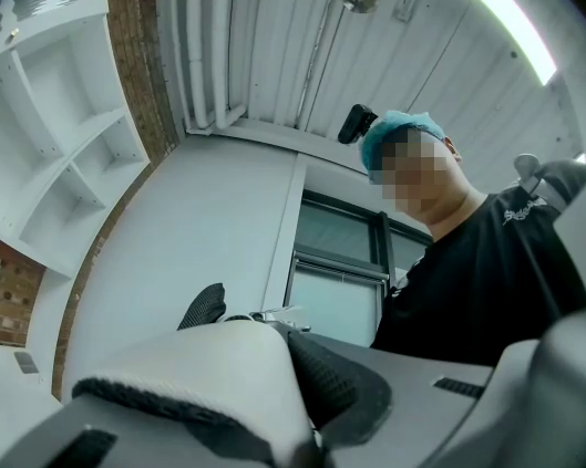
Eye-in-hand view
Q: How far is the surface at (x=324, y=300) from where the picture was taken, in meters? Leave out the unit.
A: 1.189
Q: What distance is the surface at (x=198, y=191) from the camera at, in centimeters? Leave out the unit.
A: 102.9
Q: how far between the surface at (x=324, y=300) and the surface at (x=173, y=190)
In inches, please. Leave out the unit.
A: 52.9
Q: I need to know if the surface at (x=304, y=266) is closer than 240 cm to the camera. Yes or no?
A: yes
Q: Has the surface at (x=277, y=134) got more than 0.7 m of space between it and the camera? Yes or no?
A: yes
